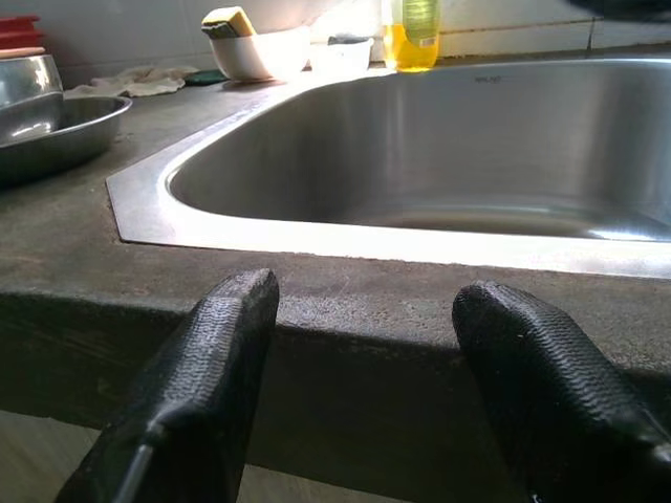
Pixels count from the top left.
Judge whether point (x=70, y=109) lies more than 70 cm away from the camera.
no
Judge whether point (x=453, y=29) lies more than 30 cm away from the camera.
yes
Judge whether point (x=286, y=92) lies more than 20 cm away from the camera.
yes
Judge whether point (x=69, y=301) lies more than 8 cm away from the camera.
yes
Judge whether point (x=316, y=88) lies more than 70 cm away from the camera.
no
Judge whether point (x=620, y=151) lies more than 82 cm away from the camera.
no
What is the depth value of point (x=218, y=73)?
It's 61.0 cm away.
